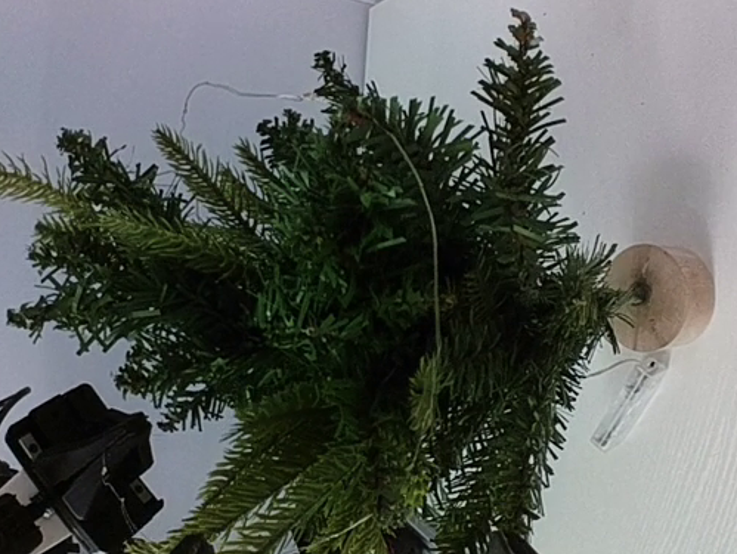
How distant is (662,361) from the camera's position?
33.9cm

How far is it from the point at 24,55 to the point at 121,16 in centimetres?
14.7

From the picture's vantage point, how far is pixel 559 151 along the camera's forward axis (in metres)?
0.44

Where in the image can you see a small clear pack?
[626,404]

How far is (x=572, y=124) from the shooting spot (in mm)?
421

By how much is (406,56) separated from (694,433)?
1.893ft

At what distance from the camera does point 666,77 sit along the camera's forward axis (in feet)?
1.08

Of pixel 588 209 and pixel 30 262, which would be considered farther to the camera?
pixel 30 262

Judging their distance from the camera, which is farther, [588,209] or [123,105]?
[123,105]

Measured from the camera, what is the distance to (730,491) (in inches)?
10.90

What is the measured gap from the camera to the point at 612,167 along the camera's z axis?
386 millimetres

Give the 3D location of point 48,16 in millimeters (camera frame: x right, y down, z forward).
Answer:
(-435, -364, 540)

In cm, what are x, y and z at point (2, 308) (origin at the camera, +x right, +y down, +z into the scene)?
(-50.0, 3.7, 57.0)

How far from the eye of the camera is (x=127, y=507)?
271 mm

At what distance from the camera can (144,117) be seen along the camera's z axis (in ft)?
2.07

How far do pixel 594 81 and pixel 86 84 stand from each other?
0.61 m

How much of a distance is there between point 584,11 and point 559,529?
484 millimetres

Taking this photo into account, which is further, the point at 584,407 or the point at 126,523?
the point at 584,407
